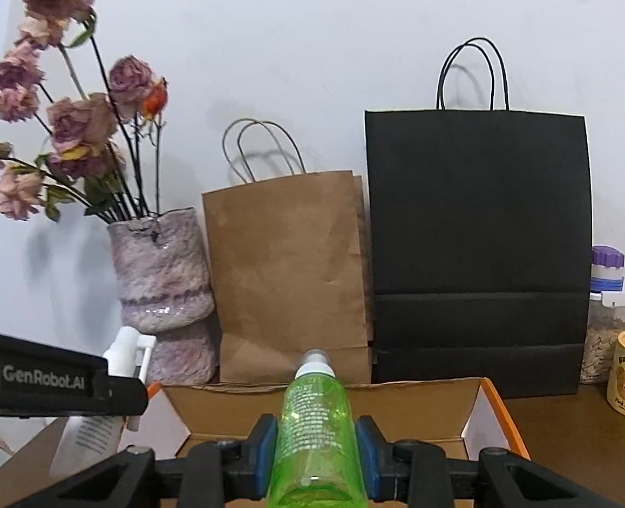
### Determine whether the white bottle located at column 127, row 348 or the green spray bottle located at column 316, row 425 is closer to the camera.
Depth-wise, of the white bottle located at column 127, row 348 and the green spray bottle located at column 316, row 425, the nearer is the green spray bottle.

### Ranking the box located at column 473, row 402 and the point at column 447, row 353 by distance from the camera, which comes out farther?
In this photo, of the box located at column 473, row 402 and the point at column 447, row 353, the more distant one is the point at column 447, row 353.

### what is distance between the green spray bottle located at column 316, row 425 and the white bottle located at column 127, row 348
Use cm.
In the real scene, the green spray bottle located at column 316, row 425 and the white bottle located at column 127, row 348 are separated by 13.4cm, point to point.

